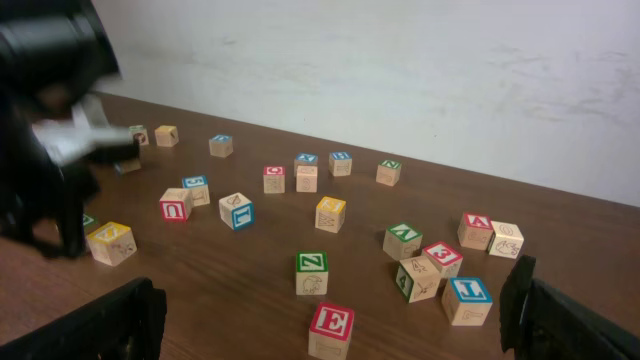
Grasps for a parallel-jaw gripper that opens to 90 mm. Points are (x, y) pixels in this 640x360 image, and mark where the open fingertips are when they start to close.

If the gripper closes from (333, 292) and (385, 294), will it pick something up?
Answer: No

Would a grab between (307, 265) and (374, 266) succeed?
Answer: No

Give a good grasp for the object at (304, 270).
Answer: [[285, 279], [335, 280]]

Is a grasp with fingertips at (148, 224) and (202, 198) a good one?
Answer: No

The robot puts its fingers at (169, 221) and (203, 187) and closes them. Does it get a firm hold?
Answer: Yes

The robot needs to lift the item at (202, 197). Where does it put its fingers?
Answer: [[153, 211], [205, 204]]

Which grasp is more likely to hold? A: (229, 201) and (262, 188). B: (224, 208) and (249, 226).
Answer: B

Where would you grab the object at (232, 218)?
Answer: [[213, 229], [258, 207]]

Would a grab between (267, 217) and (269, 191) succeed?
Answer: No

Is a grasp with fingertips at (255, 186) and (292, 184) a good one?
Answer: Yes

